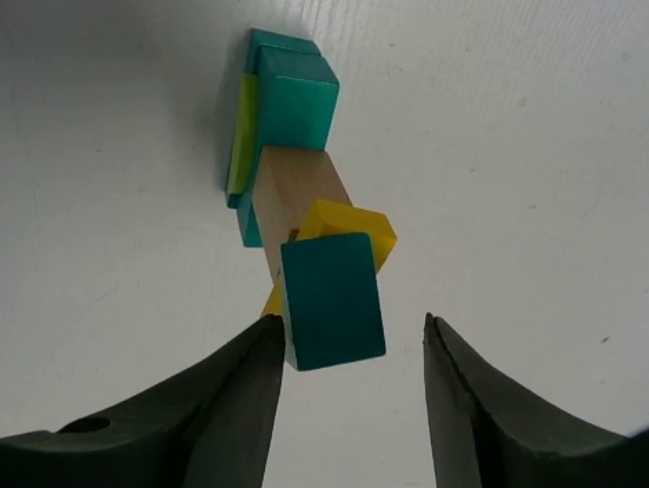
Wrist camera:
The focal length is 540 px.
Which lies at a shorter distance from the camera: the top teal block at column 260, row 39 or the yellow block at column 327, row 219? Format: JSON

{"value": "yellow block"}

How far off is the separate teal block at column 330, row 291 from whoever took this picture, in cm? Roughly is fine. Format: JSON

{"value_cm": 15}

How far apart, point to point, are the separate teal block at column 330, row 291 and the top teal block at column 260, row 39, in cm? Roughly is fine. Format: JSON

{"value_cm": 11}

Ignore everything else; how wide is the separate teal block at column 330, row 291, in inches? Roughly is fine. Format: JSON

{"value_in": 1}

